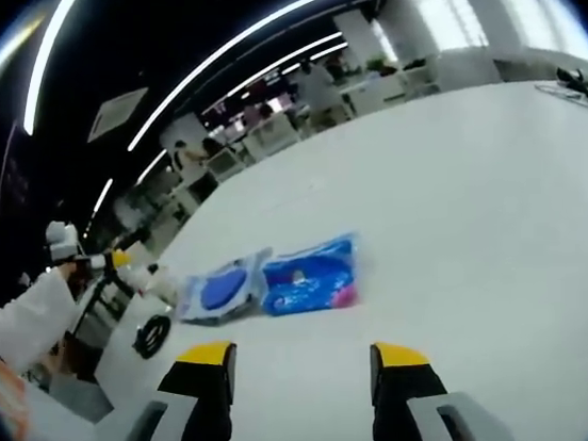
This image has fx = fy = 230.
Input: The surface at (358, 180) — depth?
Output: ~44 cm
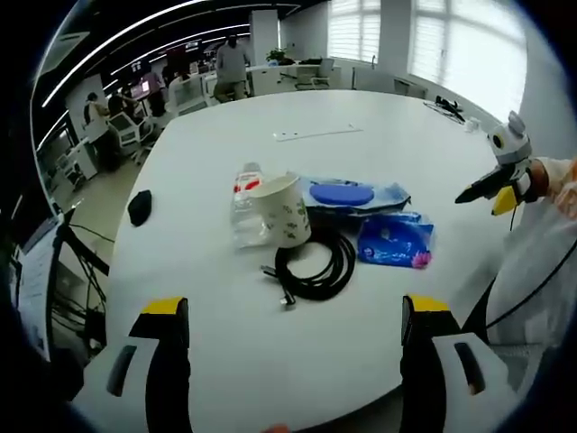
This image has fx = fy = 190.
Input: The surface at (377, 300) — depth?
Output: ~22 cm
